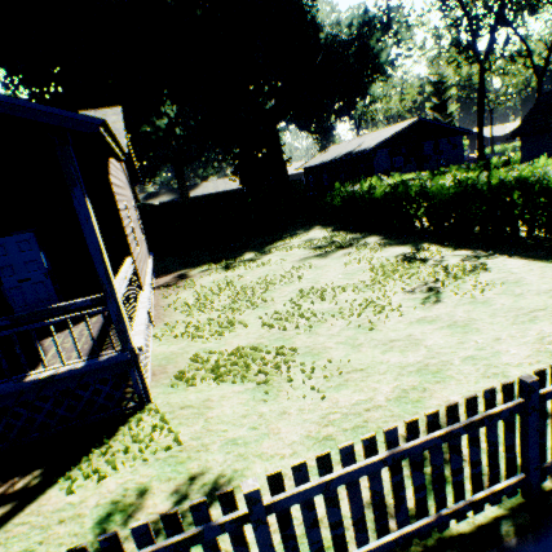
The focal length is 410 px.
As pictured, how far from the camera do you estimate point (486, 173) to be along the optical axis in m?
14.4

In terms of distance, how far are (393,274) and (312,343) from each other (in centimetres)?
500

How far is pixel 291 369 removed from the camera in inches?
295

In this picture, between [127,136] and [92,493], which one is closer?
[92,493]

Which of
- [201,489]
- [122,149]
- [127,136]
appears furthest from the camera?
[127,136]

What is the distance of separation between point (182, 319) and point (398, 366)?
7.20 meters

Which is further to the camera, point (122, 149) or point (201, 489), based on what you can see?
point (122, 149)

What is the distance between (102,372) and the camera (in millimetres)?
7027

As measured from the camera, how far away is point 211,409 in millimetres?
6675

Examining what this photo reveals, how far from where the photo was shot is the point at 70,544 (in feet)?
14.5

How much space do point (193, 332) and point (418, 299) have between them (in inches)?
223

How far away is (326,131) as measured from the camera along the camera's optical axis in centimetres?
4285

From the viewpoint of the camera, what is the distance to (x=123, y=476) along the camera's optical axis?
5.42 metres

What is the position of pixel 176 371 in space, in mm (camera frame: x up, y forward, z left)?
(-1985, 8497, 1999)

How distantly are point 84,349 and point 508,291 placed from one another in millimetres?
8996

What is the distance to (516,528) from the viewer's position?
328 cm

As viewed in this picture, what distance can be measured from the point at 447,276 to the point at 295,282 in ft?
16.3

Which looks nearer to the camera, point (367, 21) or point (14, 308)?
point (14, 308)

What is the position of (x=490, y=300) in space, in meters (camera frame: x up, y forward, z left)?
(-0.56, 8.78, -4.76)

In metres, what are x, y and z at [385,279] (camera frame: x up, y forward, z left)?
(-0.15, 11.90, -3.25)

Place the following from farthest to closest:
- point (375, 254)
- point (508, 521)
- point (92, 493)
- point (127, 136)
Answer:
point (127, 136) > point (375, 254) > point (92, 493) > point (508, 521)

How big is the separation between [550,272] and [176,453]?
9519 millimetres

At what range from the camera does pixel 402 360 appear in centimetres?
694
